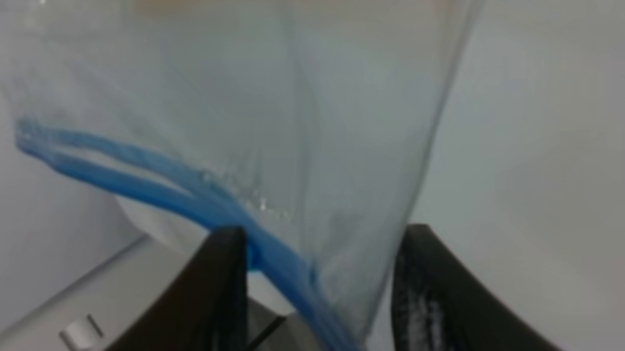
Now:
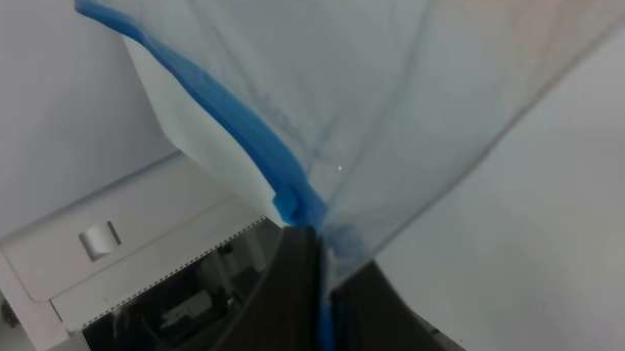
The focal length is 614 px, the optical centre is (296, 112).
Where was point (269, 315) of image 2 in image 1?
on the gripper
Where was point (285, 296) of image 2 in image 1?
on the gripper
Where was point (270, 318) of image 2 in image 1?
on the gripper
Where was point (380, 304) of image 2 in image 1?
on the gripper
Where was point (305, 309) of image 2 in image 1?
on the gripper
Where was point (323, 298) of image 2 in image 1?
on the gripper
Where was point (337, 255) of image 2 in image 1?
on the gripper
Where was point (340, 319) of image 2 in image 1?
on the gripper
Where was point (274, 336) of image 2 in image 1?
on the gripper
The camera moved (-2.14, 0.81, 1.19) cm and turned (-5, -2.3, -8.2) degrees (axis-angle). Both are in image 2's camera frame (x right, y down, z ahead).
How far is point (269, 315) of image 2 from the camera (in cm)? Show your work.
Same point in image 1: it moves with the camera, so can't triangulate
Depth by eye ~ 8.5 cm
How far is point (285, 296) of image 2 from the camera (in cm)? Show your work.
Same point in image 1: it moves with the camera, so can't triangulate
Depth by eye ~ 9.0 cm
